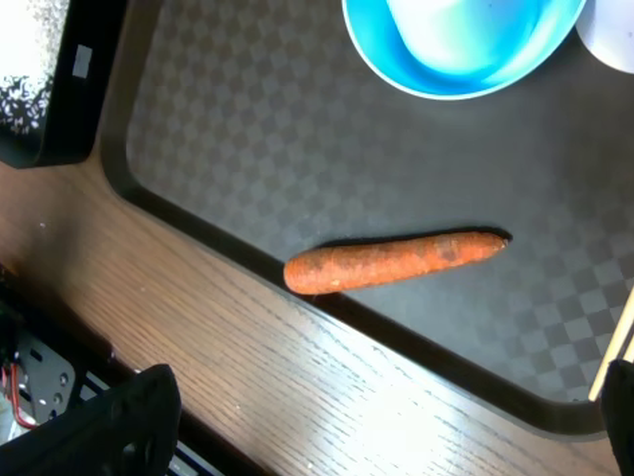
> What depth would a depth sensor at the camera report for the carrot at 328,269? Reply in plain English.
Roughly 25.9 centimetres from the viewpoint.
> Let me know the depth of the white cup at 462,34. Reply in plain English.
19.8 centimetres from the camera.
> Where does the white cup at 462,34 sit, left or right, with respect to the gripper? Reply in plain English.
I'd say right.
> The carrot at 328,269 on the left side of the tool?
yes
